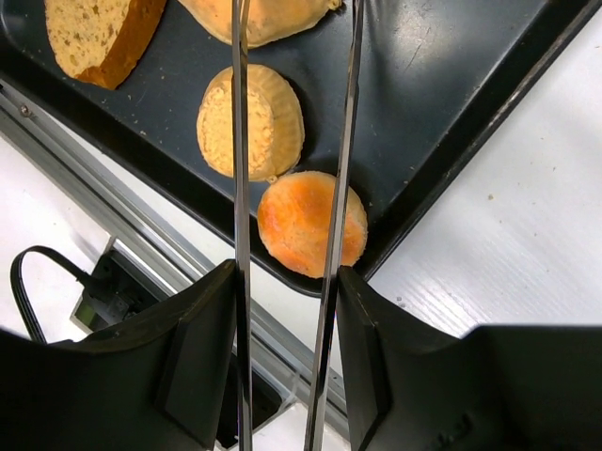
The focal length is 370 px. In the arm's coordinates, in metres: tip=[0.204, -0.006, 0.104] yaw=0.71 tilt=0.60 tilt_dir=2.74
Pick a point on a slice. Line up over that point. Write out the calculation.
Slice: pixel (94, 33)
Spot straight below the gripper: (323, 221)
Offset right in the picture ≈ -0.150 m
Offset up in the picture ≈ 0.102 m
Picture right, in the arm's axes = (cos(yaw), sin(yaw)) = (cos(0.71), sin(0.71)) = (0.758, 0.652)
Picture up, in the arm's axes = (-sin(yaw), cos(yaw)) = (-0.652, 0.758)
Move = offset right × picture right + offset up × picture up = -0.150 × (0.758, 0.652) + 0.102 × (-0.652, 0.758) = (-0.180, -0.020) m
New position = tip + move = (0.204, -0.006) + (-0.180, -0.020) = (0.024, -0.026) m
Length of the move = √((-0.180)² + (-0.020)²) = 0.181 m
Lined up before moving (within 0.02 m)? 0.181 ≥ 0.02, so no
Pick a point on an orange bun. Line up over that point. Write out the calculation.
Orange bun: pixel (307, 221)
Spot straight below the gripper: (323, 221)
Offset right in the picture ≈ -0.009 m
Offset up in the picture ≈ 0.000 m
Picture right, in the arm's axes = (cos(yaw), sin(yaw)) = (cos(0.71), sin(0.71)) = (0.758, 0.652)
Picture up, in the arm's axes = (-sin(yaw), cos(yaw)) = (-0.652, 0.758)
Move = offset right × picture right + offset up × picture up = -0.009 × (0.758, 0.652) + 0.000 × (-0.652, 0.758) = (-0.007, -0.006) m
New position = tip + move = (0.204, -0.006) + (-0.007, -0.006) = (0.197, -0.012) m
Length of the move = √((-0.007)² + (-0.006)²) = 0.009 m
Lined up before moving (within 0.02 m)? 0.009 < 0.02, so yes
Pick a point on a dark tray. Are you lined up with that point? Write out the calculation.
Dark tray: pixel (451, 85)
Spot straight below the gripper: (323, 221)
Offset right in the picture ≈ 0.060 m
Offset up in the picture ≈ 0.073 m
Picture right, in the arm's axes = (cos(yaw), sin(yaw)) = (cos(0.71), sin(0.71)) = (0.758, 0.652)
Picture up, in the arm's axes = (-sin(yaw), cos(yaw)) = (-0.652, 0.758)
Move = offset right × picture right + offset up × picture up = 0.060 × (0.758, 0.652) + 0.073 × (-0.652, 0.758) = (-0.002, 0.094) m
New position = tip + move = (0.204, -0.006) + (-0.002, 0.094) = (0.202, 0.088) m
Length of the move = √((-0.002)² + 0.094²) = 0.094 m
Lined up (within 0.02 m)? 0.094 ≥ 0.02, so no
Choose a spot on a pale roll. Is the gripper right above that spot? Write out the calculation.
Pale roll: pixel (252, 122)
Spot straight below the gripper: (323, 221)
Offset right in the picture ≈ -0.039 m
Offset up in the picture ≈ 0.052 m
Picture right, in the arm's axes = (cos(yaw), sin(yaw)) = (cos(0.71), sin(0.71)) = (0.758, 0.652)
Picture up, in the arm's axes = (-sin(yaw), cos(yaw)) = (-0.652, 0.758)
Move = offset right × picture right + offset up × picture up = -0.039 × (0.758, 0.652) + 0.052 × (-0.652, 0.758) = (-0.063, 0.014) m
New position = tip + move = (0.204, -0.006) + (-0.063, 0.014) = (0.141, 0.008) m
Length of the move = √((-0.063)² + 0.014²) = 0.065 m
Lined up (within 0.02 m)? 0.065 ≥ 0.02, so no
